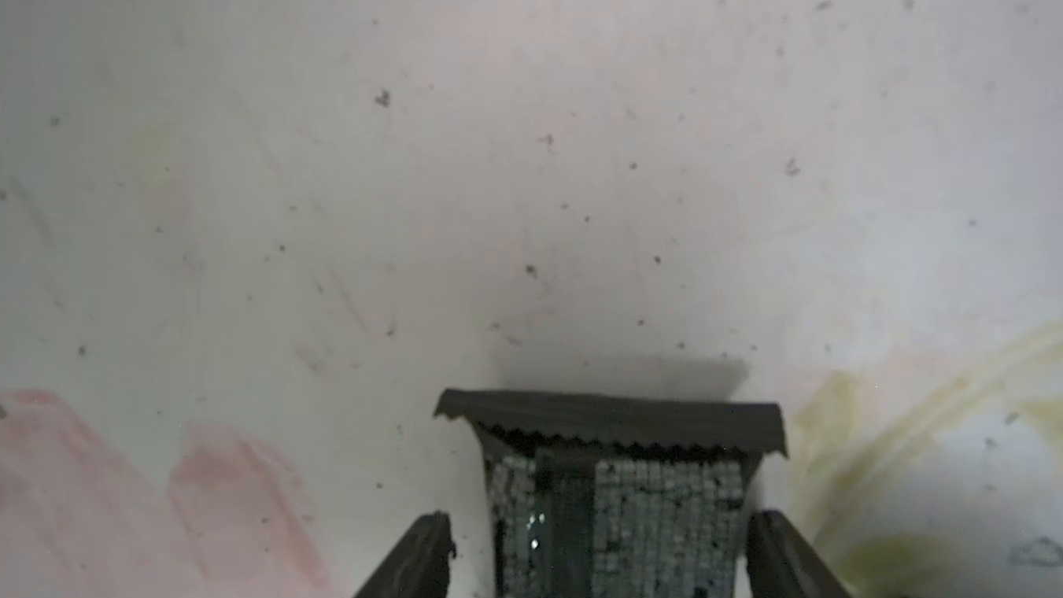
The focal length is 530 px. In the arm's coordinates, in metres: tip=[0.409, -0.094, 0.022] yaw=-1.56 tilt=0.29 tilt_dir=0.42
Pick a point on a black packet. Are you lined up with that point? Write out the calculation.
Black packet: pixel (615, 440)
Going straight down, the gripper lands at: (599, 543)
Offset right in the picture ≈ 0.003 m
Offset up in the picture ≈ 0.025 m
Picture right, in the arm's axes = (cos(yaw), sin(yaw)) = (cos(-1.56), sin(-1.56)) = (0.011, -1.000)
Picture up, in the arm's axes = (-sin(yaw), cos(yaw)) = (1.000, 0.011)
Move = offset right × picture right + offset up × picture up = 0.003 × (0.011, -1.000) + 0.025 × (1.000, 0.011) = (0.025, -0.003) m
Target = tip + move = (0.409, -0.094) + (0.025, -0.003) = (0.434, -0.097) m
Length of the move = √(0.025² + (-0.003)²) = 0.025 m
Lined up (within 0.02 m)? 0.025 ≥ 0.02, so no
